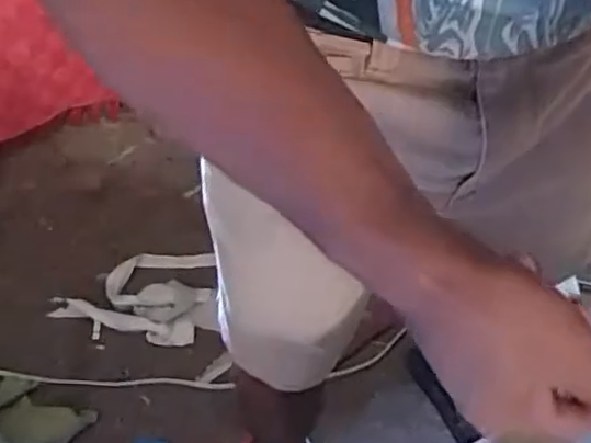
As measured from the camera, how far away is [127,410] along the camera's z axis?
3.516 feet

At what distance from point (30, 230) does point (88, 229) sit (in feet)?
0.385

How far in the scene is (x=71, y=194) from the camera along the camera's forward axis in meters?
1.462

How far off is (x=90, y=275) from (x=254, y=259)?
3.280 ft

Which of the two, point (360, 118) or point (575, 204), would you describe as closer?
point (360, 118)

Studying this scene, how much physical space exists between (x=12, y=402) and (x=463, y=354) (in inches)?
36.75

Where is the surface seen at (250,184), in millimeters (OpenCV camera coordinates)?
(-21, -16, 320)

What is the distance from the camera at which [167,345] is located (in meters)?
1.165

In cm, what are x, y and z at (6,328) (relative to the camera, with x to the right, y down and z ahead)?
(-54.9, 20.3, 130.3)

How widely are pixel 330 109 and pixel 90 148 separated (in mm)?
1270

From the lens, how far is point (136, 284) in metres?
1.227

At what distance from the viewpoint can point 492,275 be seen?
0.299 m

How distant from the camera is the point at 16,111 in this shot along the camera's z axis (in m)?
1.396

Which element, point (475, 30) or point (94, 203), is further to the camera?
point (94, 203)

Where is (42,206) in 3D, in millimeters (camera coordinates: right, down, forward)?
(-521, -30, 1428)

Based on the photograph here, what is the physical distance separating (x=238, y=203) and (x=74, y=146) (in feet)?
3.483

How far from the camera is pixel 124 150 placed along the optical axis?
5.032 feet

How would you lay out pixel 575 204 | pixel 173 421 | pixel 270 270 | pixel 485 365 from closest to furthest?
1. pixel 485 365
2. pixel 270 270
3. pixel 575 204
4. pixel 173 421

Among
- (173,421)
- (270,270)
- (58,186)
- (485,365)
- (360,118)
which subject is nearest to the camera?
(485,365)

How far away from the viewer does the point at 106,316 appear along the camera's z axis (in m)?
1.173

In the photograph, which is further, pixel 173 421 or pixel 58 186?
pixel 58 186

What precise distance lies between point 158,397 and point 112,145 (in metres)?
0.644

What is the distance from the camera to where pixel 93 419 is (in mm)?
1050
